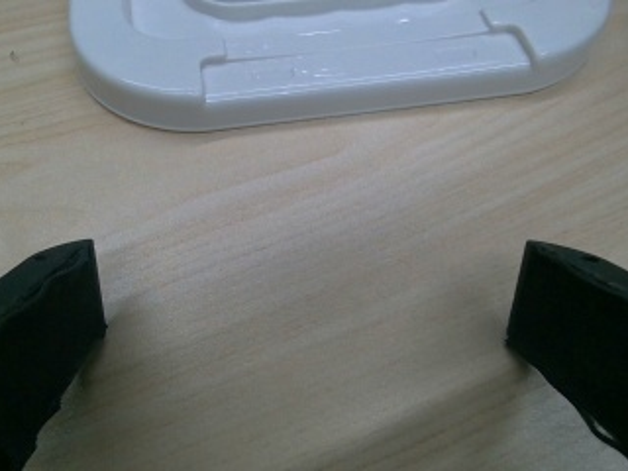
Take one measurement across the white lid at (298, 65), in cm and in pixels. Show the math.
Real size ≈ 14.5 cm
Opposite edges: (81, 65), (579, 65)
Size in the image = 579 - 81 = 498 px
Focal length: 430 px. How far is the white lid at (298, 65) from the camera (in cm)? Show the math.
Depth = focal length × real size / size in the image = 430 × 14.5 / 498 = 12.5 cm
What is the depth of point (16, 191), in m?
0.115
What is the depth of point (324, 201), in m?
0.112
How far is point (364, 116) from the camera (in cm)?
12.4
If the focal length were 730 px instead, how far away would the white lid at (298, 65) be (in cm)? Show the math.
Depth = focal length × real size / size in the image = 730 × 14.5 / 498 = 21.3 cm
